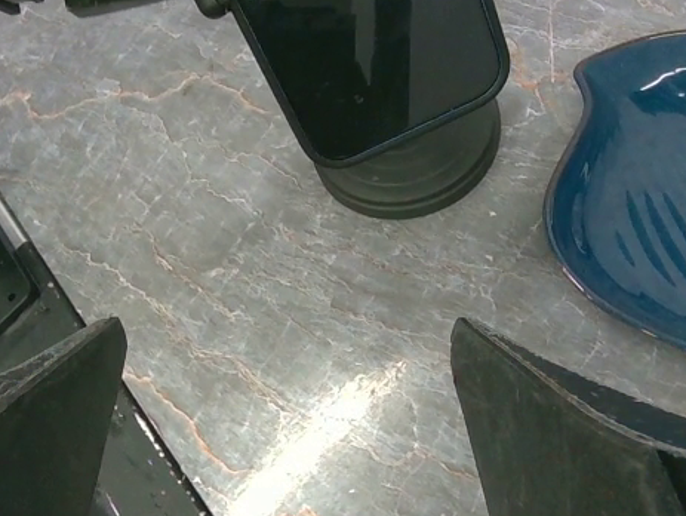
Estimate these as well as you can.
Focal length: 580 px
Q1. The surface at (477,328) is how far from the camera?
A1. About 13.6 centimeters.

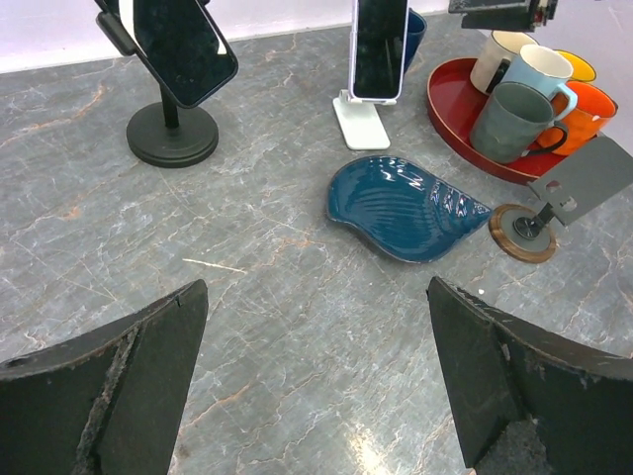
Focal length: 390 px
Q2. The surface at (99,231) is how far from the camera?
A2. About 41.4 centimeters.

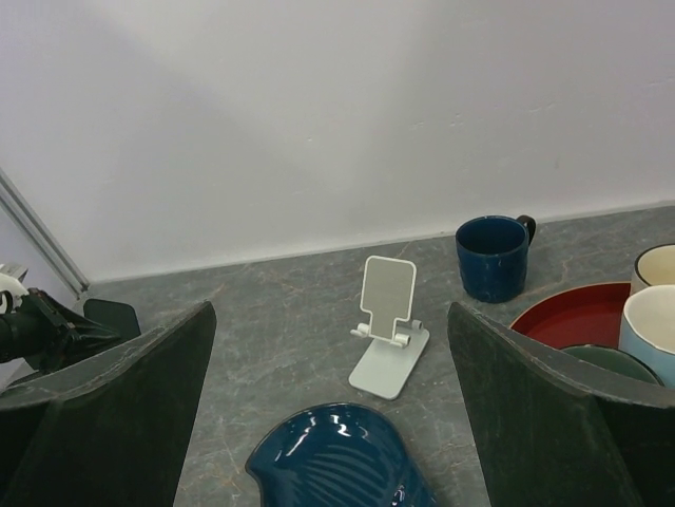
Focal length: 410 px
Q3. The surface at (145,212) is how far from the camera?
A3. About 78.9 centimeters.

